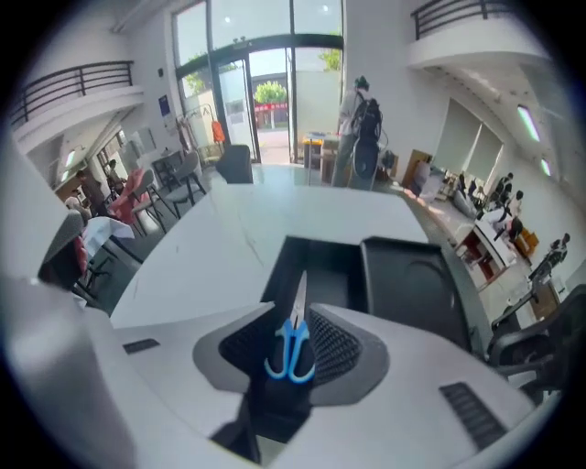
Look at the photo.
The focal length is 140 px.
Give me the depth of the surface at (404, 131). Maybe 200.4 cm.
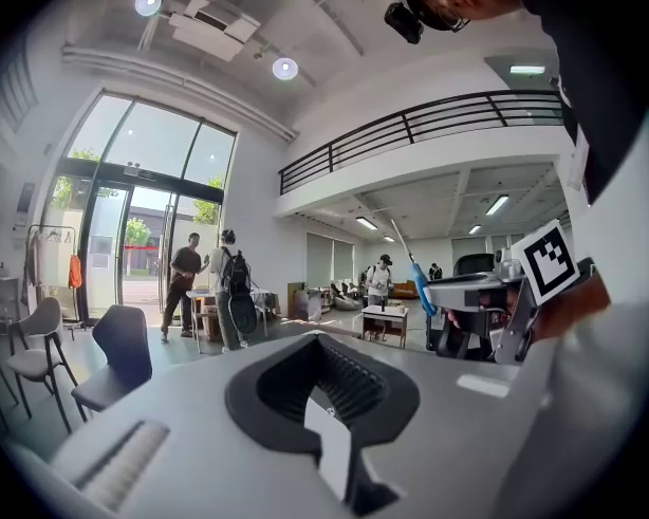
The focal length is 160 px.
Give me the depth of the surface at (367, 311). Maybe 232.5 cm.
